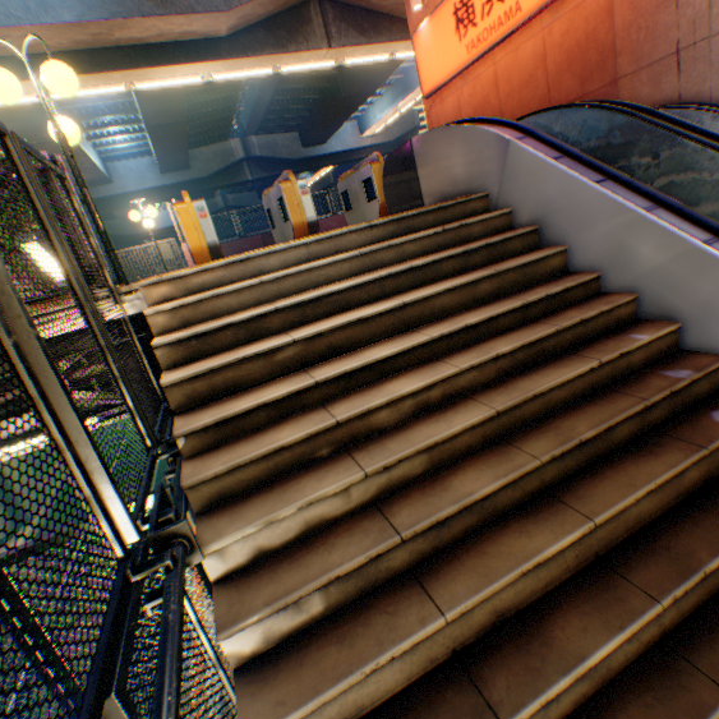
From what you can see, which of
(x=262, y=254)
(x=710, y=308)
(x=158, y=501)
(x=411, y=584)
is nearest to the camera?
(x=411, y=584)

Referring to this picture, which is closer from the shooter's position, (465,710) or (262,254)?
(465,710)

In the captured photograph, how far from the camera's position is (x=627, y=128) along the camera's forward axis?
502 cm

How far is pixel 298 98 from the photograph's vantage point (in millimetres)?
26837

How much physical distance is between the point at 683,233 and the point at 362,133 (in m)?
37.1

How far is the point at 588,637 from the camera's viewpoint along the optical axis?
6.53ft

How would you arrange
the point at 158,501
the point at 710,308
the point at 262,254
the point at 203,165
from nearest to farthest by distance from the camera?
the point at 158,501 < the point at 710,308 < the point at 262,254 < the point at 203,165

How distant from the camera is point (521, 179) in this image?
14.4 feet

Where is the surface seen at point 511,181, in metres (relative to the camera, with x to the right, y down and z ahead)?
(1.71, -2.00, 4.52)

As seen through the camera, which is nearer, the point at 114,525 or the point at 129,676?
the point at 129,676

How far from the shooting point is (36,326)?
1.92m

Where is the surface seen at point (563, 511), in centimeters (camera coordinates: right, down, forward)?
(123, 91, 242)

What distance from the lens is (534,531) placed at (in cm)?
234

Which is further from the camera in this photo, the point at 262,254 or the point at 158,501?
the point at 262,254

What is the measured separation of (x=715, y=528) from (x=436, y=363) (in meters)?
2.00

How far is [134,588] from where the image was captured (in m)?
1.92

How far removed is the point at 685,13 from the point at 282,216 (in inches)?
278

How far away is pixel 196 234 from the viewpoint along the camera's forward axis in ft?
22.0

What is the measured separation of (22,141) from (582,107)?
625 centimetres

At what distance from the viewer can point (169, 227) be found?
55.7 meters

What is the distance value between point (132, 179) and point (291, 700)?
1420 inches

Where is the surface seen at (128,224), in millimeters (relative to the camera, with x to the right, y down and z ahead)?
(-27475, -16172, 49556)

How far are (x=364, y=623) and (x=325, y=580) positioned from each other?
289 mm
